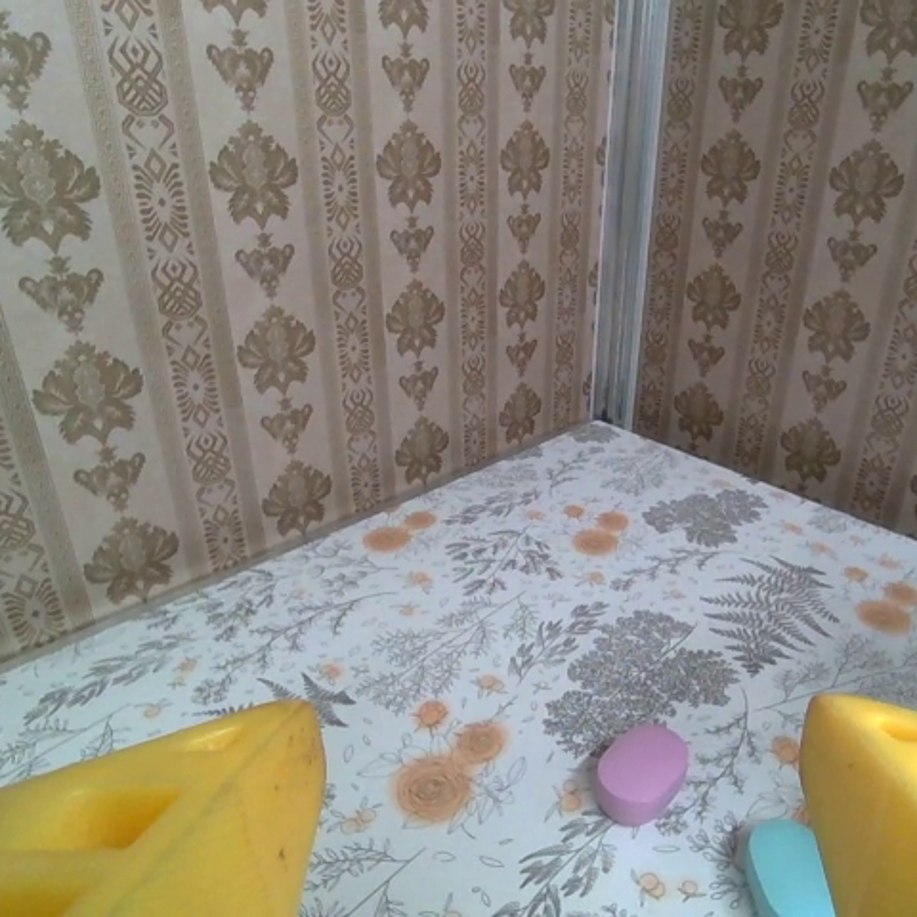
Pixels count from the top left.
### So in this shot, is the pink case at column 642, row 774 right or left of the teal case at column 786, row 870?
left

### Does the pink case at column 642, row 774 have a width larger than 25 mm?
yes

